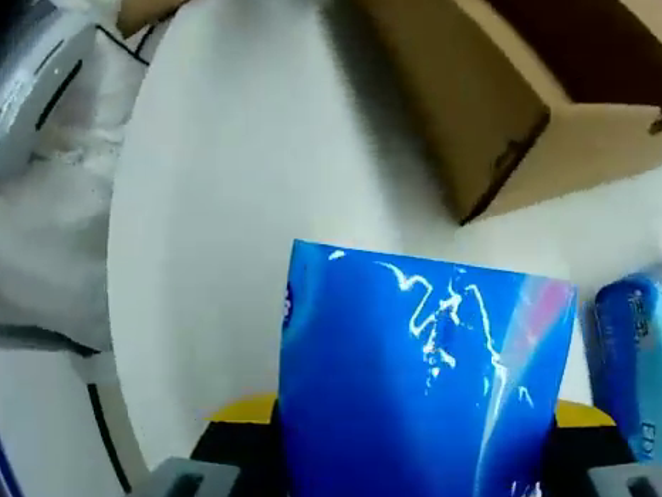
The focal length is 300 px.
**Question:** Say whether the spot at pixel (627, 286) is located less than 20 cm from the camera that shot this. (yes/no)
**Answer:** Yes

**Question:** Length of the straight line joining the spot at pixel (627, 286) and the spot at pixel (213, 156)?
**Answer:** Around 24.6 cm

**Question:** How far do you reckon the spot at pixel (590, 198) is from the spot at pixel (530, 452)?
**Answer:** Around 16.1 cm

